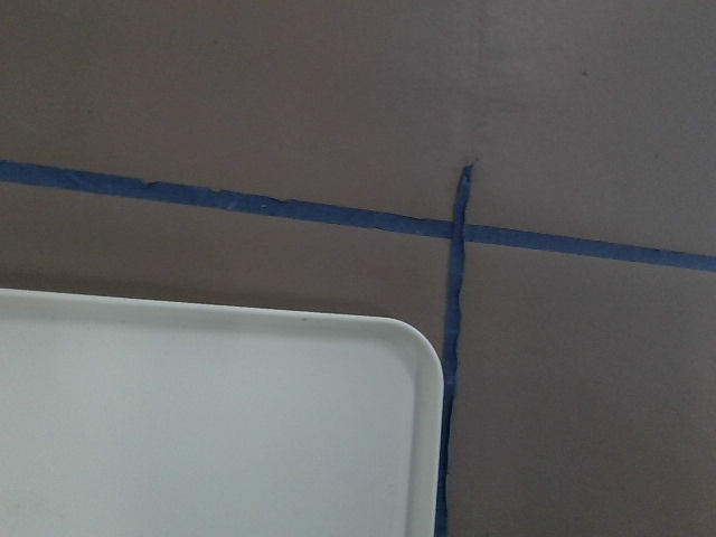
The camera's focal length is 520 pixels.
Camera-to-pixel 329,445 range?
Roughly 10.3 inches
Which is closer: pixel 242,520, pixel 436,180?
Pixel 242,520
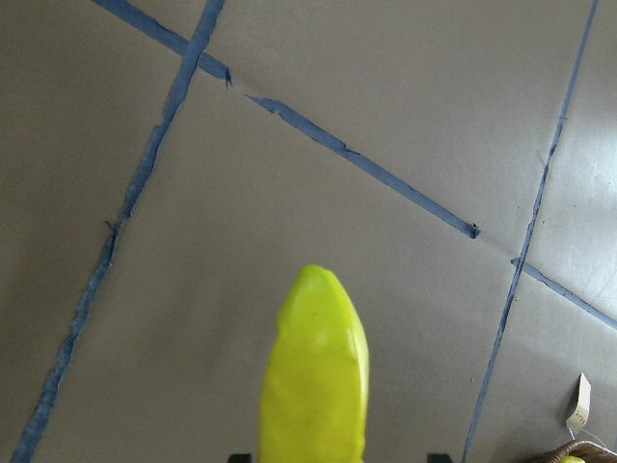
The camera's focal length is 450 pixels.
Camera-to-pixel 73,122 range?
Roughly 9.1 inches
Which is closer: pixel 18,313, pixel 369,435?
Pixel 18,313
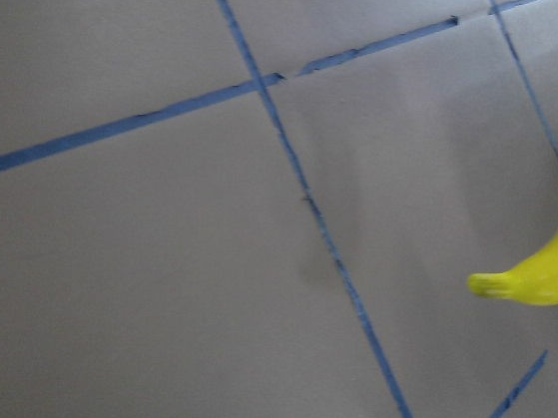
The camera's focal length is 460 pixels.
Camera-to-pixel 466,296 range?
Roughly 18.8 inches
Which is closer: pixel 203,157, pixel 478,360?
Pixel 203,157
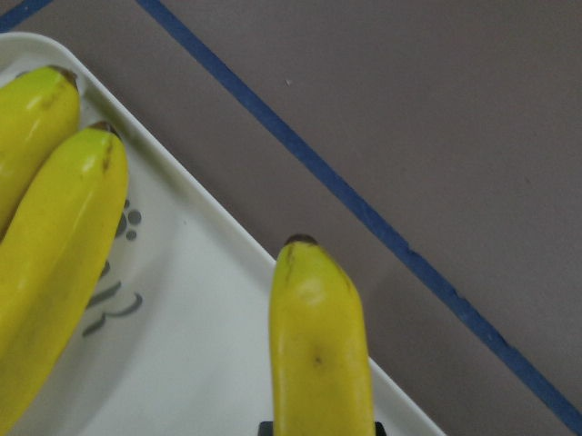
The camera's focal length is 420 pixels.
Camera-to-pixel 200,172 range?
Roughly 8.6 inches
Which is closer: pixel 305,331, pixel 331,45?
Pixel 305,331
